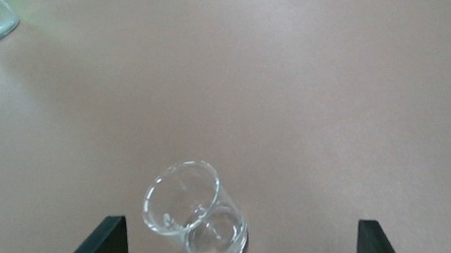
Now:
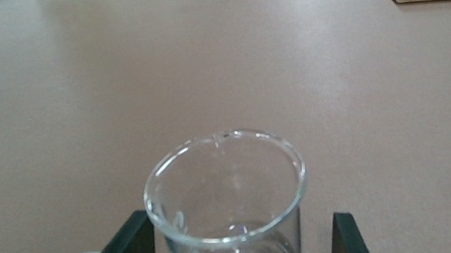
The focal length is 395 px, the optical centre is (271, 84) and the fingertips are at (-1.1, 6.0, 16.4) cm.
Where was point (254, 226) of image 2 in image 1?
[207, 205]
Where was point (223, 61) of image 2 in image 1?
[168, 79]
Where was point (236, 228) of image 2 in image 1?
[198, 210]
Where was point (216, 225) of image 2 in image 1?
[188, 213]
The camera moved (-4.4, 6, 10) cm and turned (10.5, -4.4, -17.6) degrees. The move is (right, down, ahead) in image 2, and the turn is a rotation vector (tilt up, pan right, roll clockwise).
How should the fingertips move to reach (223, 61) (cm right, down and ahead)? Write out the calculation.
Match in image 1: (168, 79)
Lens distortion: small
Corrected for the turn = (168, 79) rotated by (-10.5, 4.4, 17.6) degrees = (194, 124)
Shift in y = 124 - 61 = 63 px
Pixels from centre = 124 - 84 = 40 px
Depth = (focal length * move down - pixels from centre * move ahead) / shift = (395 * 6 - 40 * 10) / 63 = (2370 - 400) / 63 = 1970 / 63 = 31.3 cm
Right of the camera = (x - centre x) * depth / focal length = (223 - 271) * 31.3 / 395 = -3.8 cm
Down from the camera = (y - centre y) * depth / focal length = (61 - 84) * 31.3 / 395 = -1.8 cm
From the fingertips = (right, down, depth) - fingertips = (-3.8, -1.8, 31.3) - (-1.1, 6.0, 16.4) = (-2.7, -7.8, 14.9) cm
Would closing now pinch that exact spot? no
